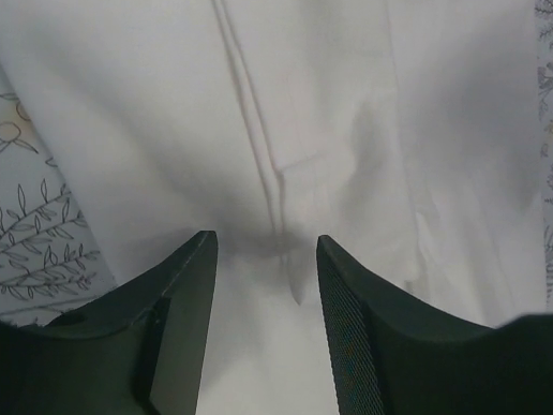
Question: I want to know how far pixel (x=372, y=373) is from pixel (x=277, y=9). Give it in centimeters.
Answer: 11.7 centimeters

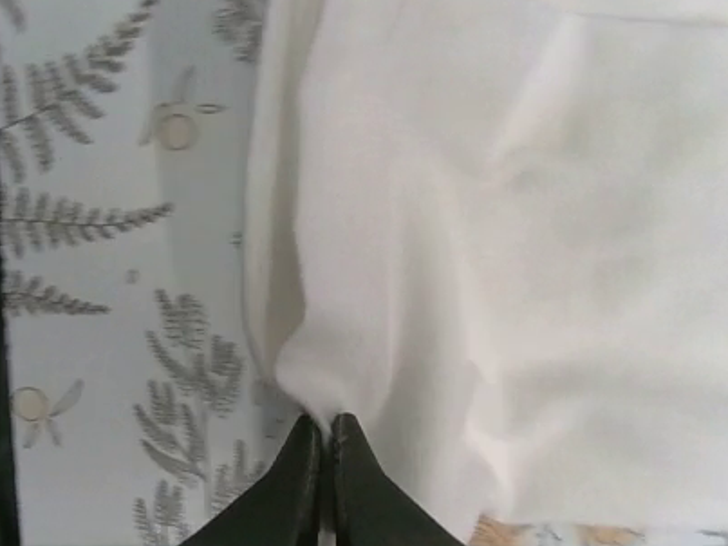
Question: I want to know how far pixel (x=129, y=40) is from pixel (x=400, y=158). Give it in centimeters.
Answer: 6.1 centimeters

